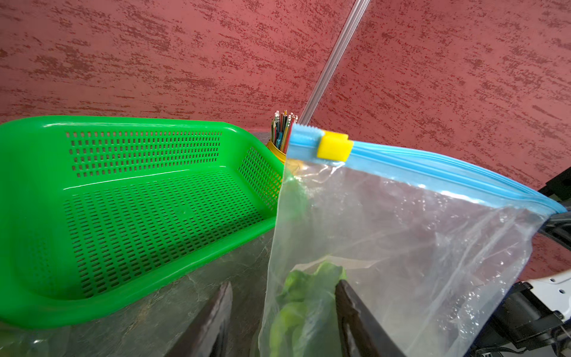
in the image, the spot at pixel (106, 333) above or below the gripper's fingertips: Below
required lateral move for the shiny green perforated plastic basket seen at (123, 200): Left
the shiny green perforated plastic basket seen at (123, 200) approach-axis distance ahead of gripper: 20.6 centimeters
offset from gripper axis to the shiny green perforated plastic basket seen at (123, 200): Left 25.4 centimeters, then down 8.7 centimeters
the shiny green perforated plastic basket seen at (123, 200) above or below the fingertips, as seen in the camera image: Above
